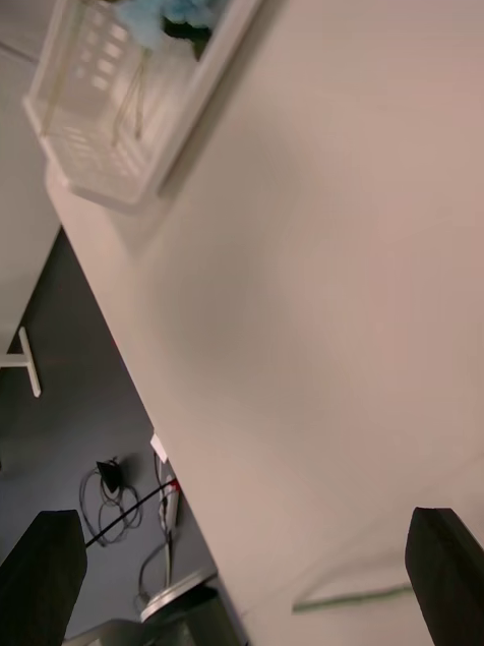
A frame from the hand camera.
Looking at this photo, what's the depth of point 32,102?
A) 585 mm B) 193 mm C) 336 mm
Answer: A
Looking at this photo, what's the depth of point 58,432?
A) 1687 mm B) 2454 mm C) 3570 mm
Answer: B
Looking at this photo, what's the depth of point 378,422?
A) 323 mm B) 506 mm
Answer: A
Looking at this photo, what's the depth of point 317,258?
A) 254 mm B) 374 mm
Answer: B
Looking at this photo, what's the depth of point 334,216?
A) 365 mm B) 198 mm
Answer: A
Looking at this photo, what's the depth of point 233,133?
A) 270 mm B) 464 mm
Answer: B
